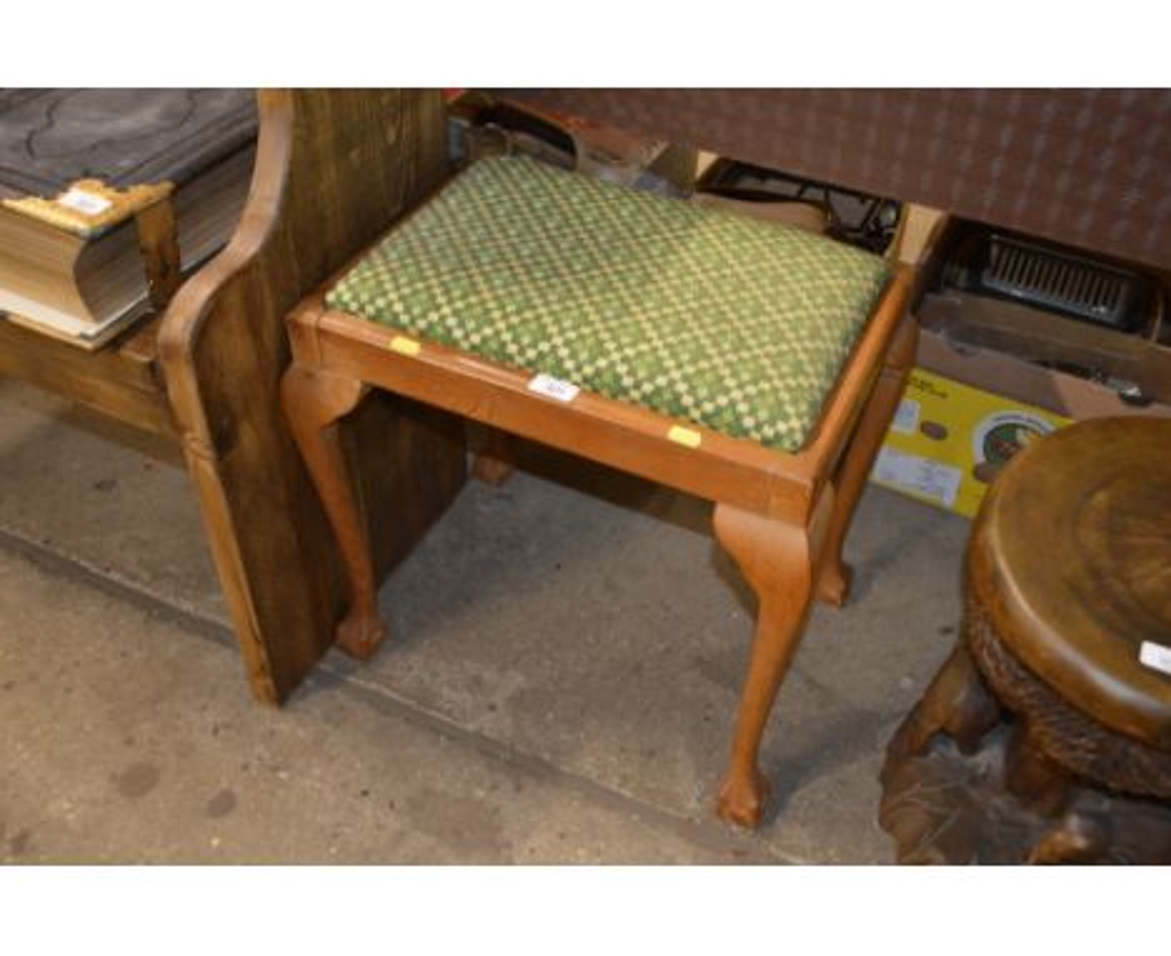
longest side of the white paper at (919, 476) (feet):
0.3
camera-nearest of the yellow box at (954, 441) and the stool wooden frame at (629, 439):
stool wooden frame
